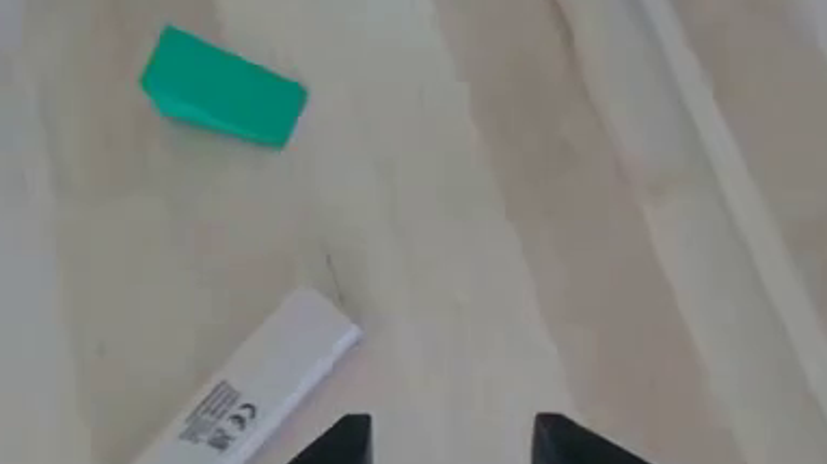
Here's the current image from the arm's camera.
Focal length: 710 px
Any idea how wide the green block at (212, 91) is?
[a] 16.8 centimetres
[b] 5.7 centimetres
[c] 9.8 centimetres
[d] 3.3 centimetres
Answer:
d
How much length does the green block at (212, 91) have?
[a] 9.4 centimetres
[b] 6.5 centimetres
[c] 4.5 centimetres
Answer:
b
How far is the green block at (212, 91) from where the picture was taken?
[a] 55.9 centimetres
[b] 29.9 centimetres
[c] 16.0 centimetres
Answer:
b
